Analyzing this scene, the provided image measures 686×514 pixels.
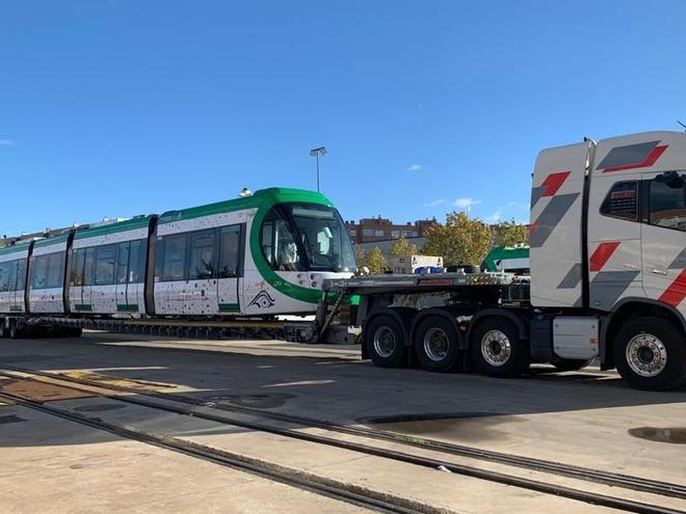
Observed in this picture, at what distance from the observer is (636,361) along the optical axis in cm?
1004

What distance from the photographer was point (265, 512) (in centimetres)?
489

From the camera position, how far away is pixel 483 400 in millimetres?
9490

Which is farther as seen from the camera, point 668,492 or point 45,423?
point 45,423

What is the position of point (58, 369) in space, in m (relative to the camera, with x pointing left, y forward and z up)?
(6.50, 15.79, -2.57)

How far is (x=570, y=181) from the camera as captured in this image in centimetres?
1097

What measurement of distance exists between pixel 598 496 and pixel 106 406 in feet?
23.8

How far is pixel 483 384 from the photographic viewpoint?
11.0 metres

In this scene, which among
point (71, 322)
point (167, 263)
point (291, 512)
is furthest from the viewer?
point (71, 322)

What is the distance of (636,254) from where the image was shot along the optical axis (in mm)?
10038

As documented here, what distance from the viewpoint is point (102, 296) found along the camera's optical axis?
22.2m

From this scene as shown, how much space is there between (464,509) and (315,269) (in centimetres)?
1066

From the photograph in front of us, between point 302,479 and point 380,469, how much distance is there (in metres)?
0.71

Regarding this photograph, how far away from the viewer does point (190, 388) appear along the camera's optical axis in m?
11.5

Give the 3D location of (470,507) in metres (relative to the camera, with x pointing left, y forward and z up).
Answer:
(-0.92, 4.83, -1.80)

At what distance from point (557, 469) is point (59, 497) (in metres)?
4.11

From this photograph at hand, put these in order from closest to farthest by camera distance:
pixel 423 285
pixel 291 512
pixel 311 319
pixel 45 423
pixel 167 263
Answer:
pixel 291 512, pixel 45 423, pixel 423 285, pixel 311 319, pixel 167 263

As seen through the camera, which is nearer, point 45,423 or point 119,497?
point 119,497

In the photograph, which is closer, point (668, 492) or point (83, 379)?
point (668, 492)

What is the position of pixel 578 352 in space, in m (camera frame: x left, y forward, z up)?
(-3.78, 10.69, -1.54)

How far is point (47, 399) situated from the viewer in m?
10.6

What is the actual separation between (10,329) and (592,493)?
30.1 metres

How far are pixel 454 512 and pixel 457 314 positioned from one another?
26.3ft
